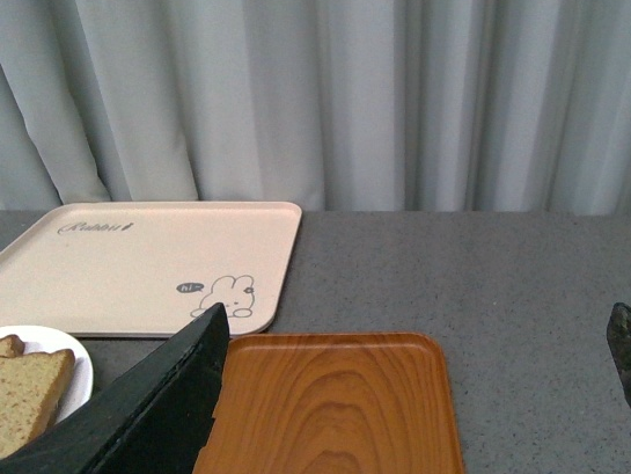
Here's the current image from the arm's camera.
how much do i slide the jaws over and up or down so they're lined up on the orange tray @ (349, 408)
No need to be exact. Reply in plain English.
Answer: The end effector points straight at the orange tray @ (349, 408) after shifting 0.03 m left and 0.28 m down.
What's the z-distance of the orange tray @ (349, 408) from the camera? No need to be exact. Reply in plain English.
Answer: The orange tray @ (349, 408) has a depth from the camera of 0.40 m.
